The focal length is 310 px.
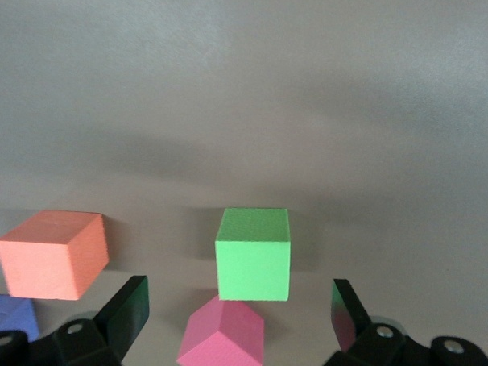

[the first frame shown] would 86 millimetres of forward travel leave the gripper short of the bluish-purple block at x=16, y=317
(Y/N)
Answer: Y.
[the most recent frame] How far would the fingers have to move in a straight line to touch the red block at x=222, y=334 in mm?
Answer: Approximately 154 millimetres.
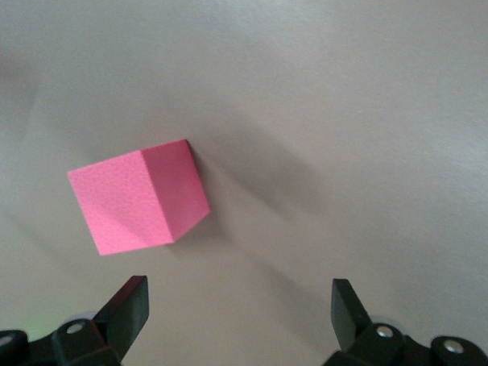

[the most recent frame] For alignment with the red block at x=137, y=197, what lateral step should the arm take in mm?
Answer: Left by 64 millimetres.
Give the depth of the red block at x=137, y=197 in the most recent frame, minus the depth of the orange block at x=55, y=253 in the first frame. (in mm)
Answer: -75 millimetres.
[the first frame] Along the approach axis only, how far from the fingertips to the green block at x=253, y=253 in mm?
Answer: Approximately 87 millimetres.
